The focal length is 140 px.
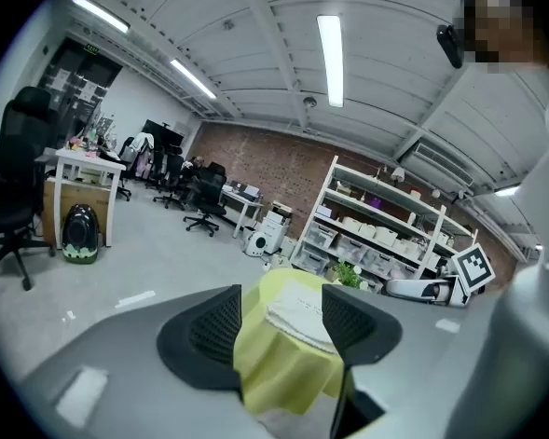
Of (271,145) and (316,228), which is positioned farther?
(271,145)

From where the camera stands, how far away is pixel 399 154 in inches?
73.86

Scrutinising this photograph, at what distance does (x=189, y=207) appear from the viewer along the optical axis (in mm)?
2986

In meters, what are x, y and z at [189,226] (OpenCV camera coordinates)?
(-1.317, 0.115, 2.029)

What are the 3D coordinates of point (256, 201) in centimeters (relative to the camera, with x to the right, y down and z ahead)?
(-35.8, -35.8, 282.8)

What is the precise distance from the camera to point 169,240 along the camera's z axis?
1.552 metres

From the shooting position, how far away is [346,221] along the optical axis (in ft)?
6.627

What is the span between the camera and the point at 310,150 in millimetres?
2723

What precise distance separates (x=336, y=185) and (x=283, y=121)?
2004 mm

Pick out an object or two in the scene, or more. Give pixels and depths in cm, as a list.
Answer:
- bag (299, 317): 35.7 cm

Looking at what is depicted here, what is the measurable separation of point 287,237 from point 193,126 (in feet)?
14.802

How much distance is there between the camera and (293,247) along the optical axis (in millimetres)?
2352

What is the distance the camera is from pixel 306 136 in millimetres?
2697

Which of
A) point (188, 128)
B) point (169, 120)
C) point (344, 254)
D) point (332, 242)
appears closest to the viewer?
point (344, 254)

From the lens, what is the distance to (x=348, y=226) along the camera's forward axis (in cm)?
198.2

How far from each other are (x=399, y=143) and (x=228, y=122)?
4024 mm

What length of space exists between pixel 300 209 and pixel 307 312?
2462 millimetres

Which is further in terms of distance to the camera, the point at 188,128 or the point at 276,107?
the point at 188,128
